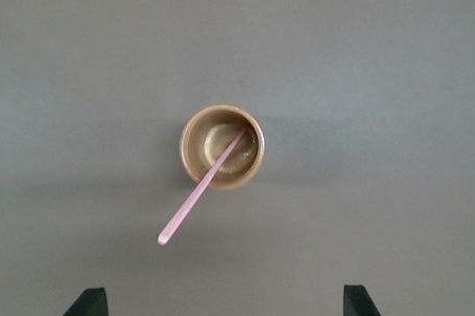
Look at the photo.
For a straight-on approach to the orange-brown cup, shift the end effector 33 millimeters left and 43 millimeters up.
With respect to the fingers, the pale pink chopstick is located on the left.
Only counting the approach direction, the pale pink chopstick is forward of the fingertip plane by 180 millimeters.
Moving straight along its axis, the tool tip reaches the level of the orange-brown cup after 333 millimeters.
